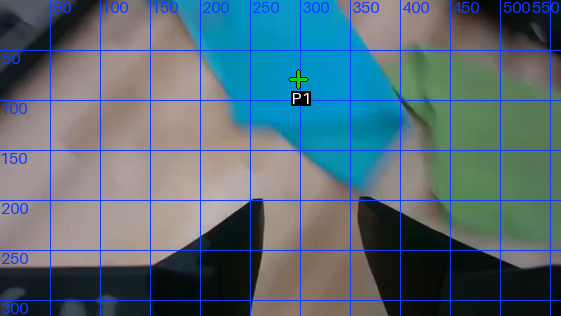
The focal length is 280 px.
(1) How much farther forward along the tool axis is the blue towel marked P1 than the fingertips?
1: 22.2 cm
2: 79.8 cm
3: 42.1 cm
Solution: 1
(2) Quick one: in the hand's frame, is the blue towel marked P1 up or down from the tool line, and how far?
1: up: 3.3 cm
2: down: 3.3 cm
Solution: 1
